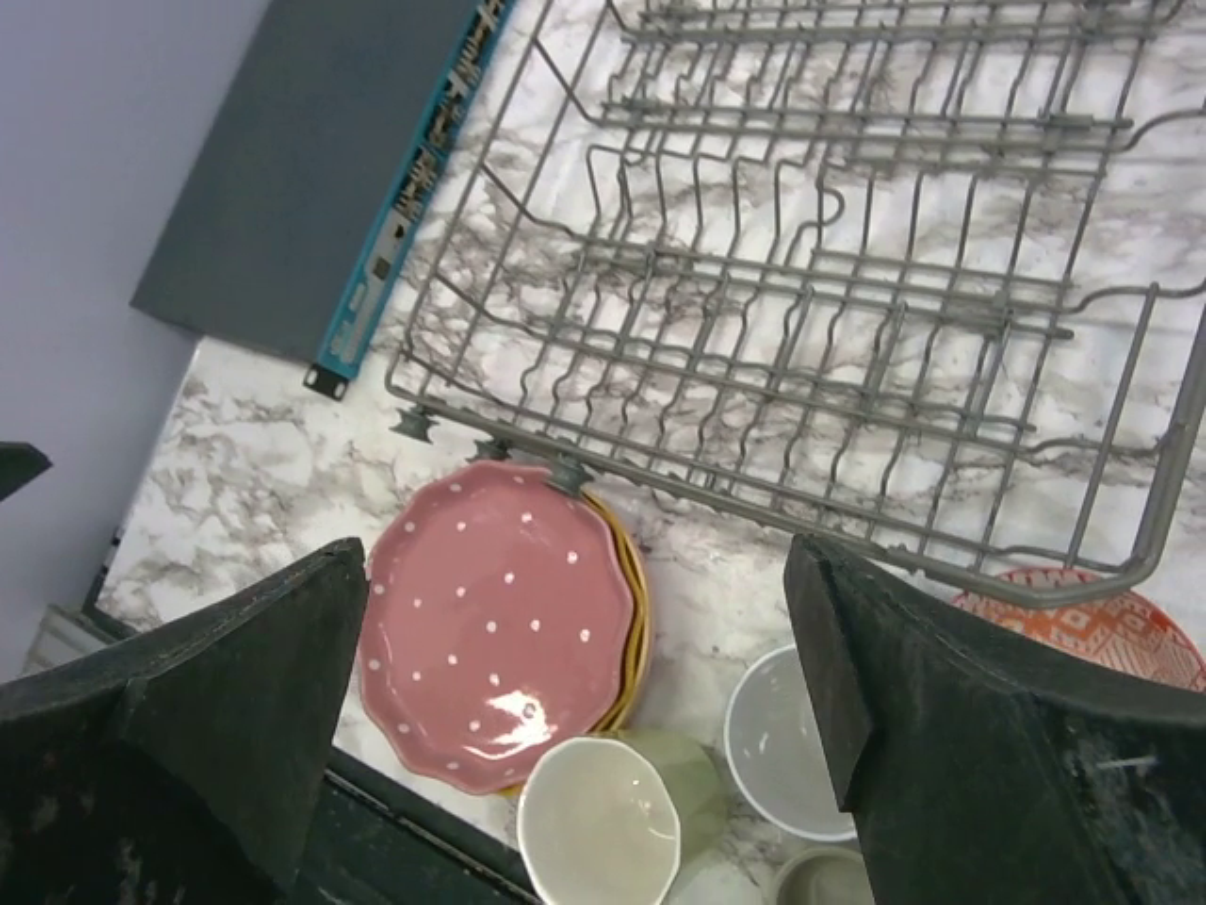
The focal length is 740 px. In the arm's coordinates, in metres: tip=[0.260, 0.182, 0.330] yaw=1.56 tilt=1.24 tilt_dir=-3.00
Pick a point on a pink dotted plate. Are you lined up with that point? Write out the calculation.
Pink dotted plate: pixel (500, 594)
Spot straight below the gripper: (829, 655)
Offset right in the picture: about -0.188 m
Offset up in the picture: about 0.042 m
Picture right, in the arm's axes = (cos(yaw), sin(yaw)) = (cos(1.56), sin(1.56)) = (0.011, 1.000)
Picture up, in the arm's axes = (-sin(yaw), cos(yaw)) = (-1.000, 0.011)
Move = offset right * picture right + offset up * picture up = -0.188 * (0.011, 1.000) + 0.042 * (-1.000, 0.011) = (-0.044, -0.188) m
New position = tip + move = (0.260, 0.182) + (-0.044, -0.188) = (0.216, -0.006) m
Distance to move = sqrt((-0.044)^2 + (-0.188)^2) = 0.193 m
Lined up (within 0.02 m)? 0.193 >= 0.02, so no
